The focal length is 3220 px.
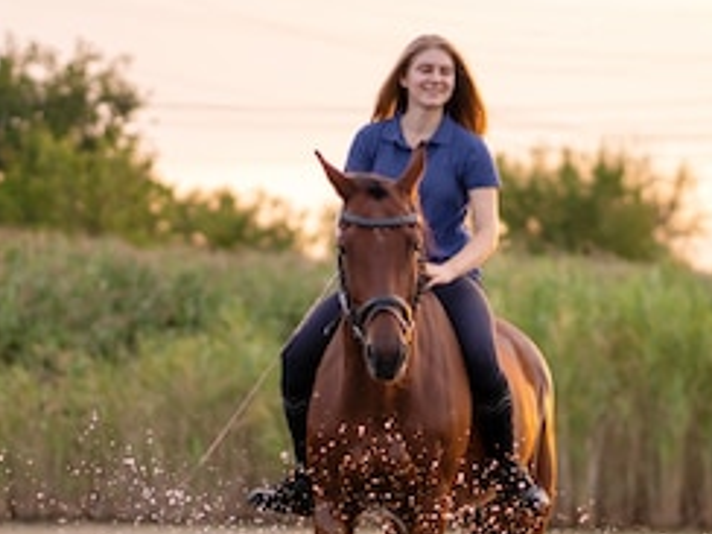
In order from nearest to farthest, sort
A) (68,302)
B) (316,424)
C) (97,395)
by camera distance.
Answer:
(316,424) < (97,395) < (68,302)

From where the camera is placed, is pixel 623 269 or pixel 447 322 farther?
pixel 623 269

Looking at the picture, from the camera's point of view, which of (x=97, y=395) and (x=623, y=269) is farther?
(x=623, y=269)

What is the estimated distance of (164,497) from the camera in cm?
2850

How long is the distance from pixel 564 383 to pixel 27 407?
5.11 metres

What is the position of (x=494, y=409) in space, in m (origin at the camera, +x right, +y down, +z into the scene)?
(0.53, 0.55, 12.36)

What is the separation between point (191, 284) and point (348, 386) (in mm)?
32076

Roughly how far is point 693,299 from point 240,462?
16.7 feet

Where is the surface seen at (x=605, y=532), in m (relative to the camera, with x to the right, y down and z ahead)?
(2.03, 2.17, 26.22)

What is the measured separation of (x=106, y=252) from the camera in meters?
43.9

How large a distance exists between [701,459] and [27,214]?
5099 centimetres

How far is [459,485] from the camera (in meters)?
12.4

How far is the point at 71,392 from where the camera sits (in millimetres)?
29421

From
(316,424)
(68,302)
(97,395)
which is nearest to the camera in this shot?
(316,424)

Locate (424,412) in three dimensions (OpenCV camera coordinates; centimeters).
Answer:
(25, 54, 1182)

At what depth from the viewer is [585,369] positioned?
27382 millimetres

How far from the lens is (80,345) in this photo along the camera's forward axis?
37182 mm

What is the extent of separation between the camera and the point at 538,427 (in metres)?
13.3

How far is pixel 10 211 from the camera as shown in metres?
76.3

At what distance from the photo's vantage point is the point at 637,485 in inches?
1057

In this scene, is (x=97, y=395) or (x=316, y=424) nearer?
(x=316, y=424)

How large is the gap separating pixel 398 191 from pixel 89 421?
1752 cm

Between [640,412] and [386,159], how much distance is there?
14884 mm
